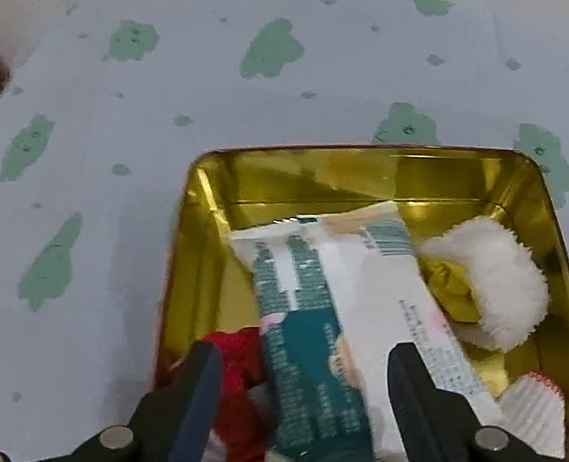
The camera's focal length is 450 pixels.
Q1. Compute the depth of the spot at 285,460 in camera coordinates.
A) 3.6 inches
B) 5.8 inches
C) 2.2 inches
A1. B

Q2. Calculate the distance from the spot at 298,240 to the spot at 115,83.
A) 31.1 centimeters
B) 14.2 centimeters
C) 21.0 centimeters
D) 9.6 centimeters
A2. C

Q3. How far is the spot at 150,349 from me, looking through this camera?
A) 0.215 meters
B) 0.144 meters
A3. A

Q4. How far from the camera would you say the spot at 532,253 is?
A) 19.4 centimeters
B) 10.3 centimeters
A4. A

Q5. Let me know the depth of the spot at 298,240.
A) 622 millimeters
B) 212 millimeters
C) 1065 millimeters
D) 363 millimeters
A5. B

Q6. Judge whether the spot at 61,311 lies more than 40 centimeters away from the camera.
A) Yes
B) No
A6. B

